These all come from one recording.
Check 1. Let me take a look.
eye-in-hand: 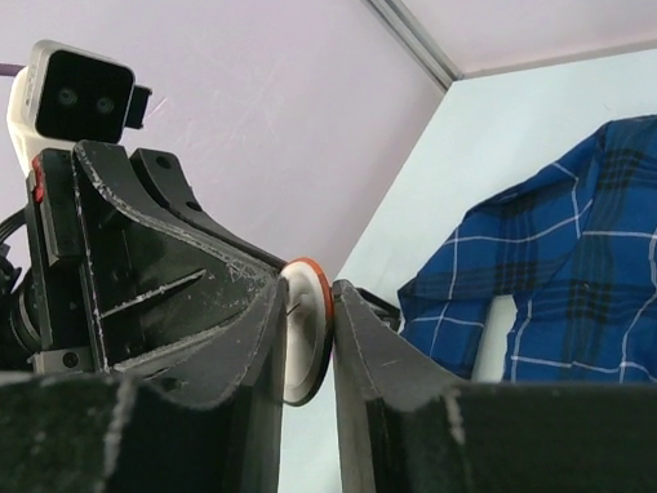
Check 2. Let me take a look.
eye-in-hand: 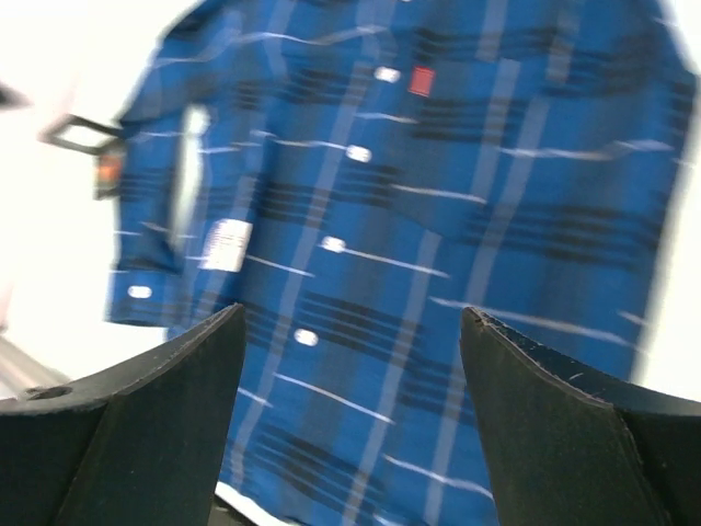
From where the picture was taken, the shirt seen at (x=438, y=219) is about 0.341 meters away.
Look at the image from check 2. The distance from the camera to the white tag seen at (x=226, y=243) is 0.390 meters.
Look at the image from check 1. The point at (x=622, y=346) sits 0.359 meters from the camera.
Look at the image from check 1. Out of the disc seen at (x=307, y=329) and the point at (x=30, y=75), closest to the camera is the disc seen at (x=307, y=329).
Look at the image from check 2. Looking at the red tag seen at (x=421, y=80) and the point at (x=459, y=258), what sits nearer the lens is the point at (x=459, y=258).
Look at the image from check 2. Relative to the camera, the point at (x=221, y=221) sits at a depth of 0.410 meters.
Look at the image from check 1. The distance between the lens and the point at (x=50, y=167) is 0.198 meters.
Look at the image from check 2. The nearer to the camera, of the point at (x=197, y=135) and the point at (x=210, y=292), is the point at (x=210, y=292).
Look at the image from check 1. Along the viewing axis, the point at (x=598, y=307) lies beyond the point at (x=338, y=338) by 0.275 meters.
